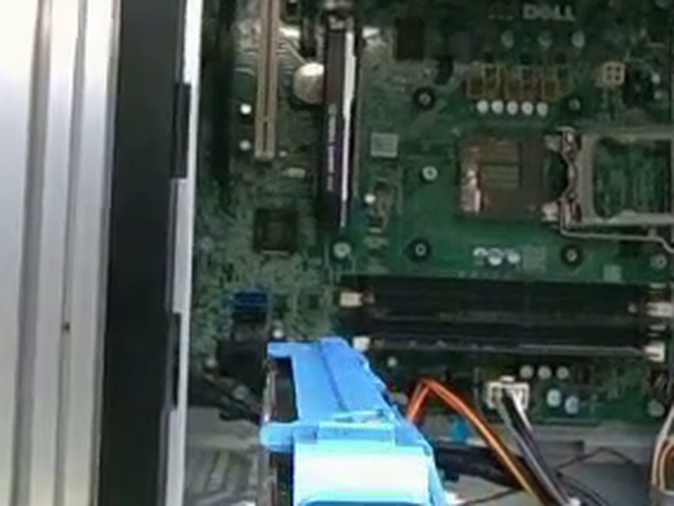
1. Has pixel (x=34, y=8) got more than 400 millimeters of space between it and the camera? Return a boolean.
true
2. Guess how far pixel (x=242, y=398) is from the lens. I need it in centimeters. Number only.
41.6
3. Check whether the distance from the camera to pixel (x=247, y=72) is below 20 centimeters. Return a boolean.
false
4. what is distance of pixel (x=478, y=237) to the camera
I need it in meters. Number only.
0.465
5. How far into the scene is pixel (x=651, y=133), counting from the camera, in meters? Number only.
0.459
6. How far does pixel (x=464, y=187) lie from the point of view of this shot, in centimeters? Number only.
46.4
